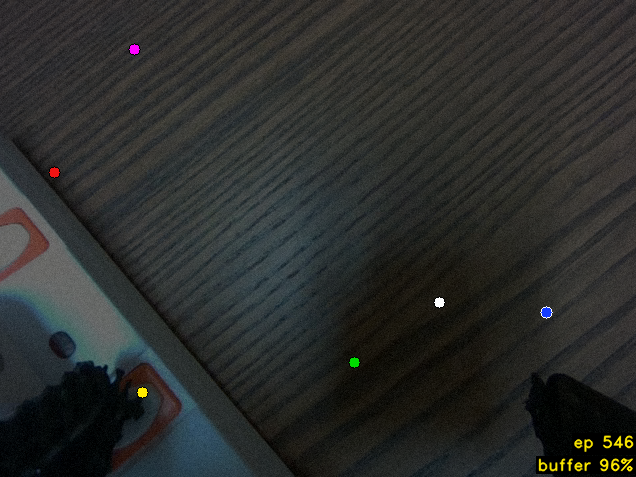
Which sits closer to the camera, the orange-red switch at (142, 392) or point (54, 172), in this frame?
orange-red switch at (142, 392)
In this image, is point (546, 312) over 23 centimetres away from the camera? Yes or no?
no
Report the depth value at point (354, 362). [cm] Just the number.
12.4
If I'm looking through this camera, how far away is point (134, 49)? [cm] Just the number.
14.2
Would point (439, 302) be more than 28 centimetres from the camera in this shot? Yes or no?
no
